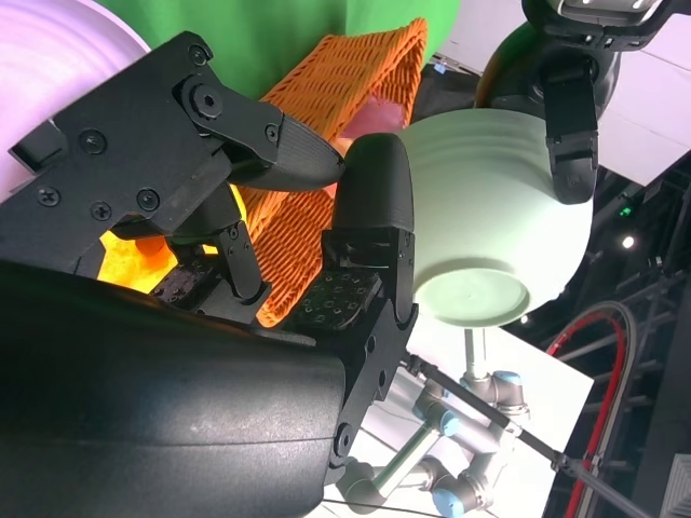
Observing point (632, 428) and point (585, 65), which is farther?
point (632, 428)

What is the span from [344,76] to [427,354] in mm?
1767

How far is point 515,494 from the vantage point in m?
1.734

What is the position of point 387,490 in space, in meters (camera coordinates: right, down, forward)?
(0.114, 0.736, 1.318)

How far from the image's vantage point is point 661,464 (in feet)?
8.920

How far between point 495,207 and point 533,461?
74.24 inches

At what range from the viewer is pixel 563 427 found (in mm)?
1796

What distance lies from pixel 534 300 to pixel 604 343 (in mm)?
4505

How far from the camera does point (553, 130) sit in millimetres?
260

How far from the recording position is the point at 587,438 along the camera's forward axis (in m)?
3.539

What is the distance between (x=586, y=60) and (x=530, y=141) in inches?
2.29

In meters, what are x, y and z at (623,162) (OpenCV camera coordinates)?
(1.624, -0.571, 2.478)

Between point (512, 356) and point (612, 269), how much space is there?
3414 mm

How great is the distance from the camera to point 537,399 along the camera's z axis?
1.833m

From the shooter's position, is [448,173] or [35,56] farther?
[448,173]

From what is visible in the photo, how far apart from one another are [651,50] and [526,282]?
7.596ft

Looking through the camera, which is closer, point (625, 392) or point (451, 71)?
point (451, 71)

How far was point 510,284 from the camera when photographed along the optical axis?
0.324m

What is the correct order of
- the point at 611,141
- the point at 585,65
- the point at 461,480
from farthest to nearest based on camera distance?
the point at 611,141
the point at 461,480
the point at 585,65

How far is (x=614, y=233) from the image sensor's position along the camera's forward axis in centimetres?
455.8

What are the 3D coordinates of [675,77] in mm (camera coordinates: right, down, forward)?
(1558, -870, 1997)

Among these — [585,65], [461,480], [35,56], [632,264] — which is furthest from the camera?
[632,264]

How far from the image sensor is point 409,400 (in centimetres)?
163.1
